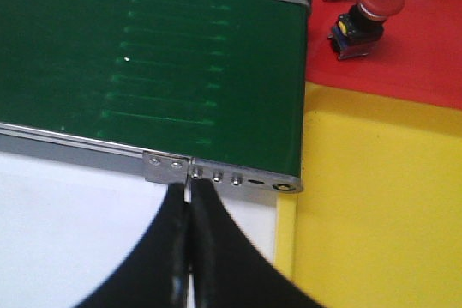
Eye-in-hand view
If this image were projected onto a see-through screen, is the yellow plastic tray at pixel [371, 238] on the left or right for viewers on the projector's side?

right

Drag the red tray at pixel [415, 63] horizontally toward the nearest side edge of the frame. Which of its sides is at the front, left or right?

right

